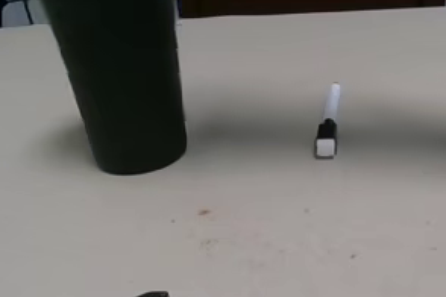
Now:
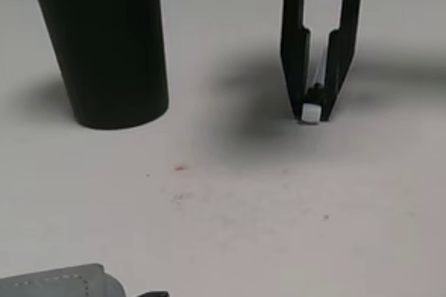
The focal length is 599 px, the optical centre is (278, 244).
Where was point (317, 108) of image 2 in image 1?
[331, 141]
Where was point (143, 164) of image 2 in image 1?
[167, 210]
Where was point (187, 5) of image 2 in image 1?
[191, 40]
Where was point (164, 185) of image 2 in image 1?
[191, 231]
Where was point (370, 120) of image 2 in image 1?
[385, 152]
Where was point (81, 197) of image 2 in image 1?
[111, 248]
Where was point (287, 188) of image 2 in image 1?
[311, 227]
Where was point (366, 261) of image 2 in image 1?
out of view
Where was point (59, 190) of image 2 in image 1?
[89, 241]
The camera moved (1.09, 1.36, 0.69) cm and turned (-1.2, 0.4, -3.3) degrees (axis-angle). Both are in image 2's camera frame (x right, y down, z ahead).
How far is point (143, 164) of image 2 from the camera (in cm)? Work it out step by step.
Match in image 1: (167, 210)
Lens distortion: small
Without the rotation = (167, 210) rotated by (1.2, -0.4, 3.3) degrees = (165, 191)
Shift in y = 191 - 164 = 27 px
Pixels from centre = 191 - 244 = -53 px
Depth = (focal length · move down - pixels from centre · move ahead) / shift = (599 · 1.36 - (-53) · 0.69) / 27 = (814.64 - (-36.57)) / 27 = 851.21 / 27 = 31.5 cm
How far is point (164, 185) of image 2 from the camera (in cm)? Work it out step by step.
Match in image 1: (191, 231)
Lens distortion: small
Without the rotation = (191, 231) rotated by (1.2, -0.4, 3.3) degrees = (188, 213)
Shift in y = 213 - 185 = 28 px
Pixels from centre = 213 - 244 = -31 px
Depth = (focal length · move down - pixels from centre · move ahead) / shift = (599 · 1.36 - (-31) · 0.69) / 28 = (814.64 - (-21.39)) / 28 = 836.03 / 28 = 29.9 cm
